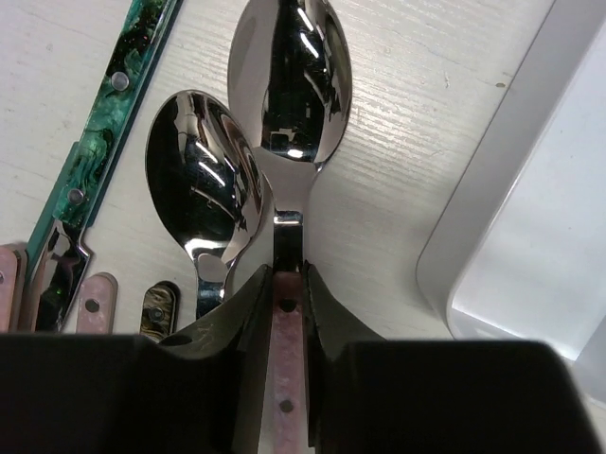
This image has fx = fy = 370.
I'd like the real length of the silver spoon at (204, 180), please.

6 centimeters

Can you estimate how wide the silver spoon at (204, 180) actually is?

4 centimeters

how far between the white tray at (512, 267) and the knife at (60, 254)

18 centimeters

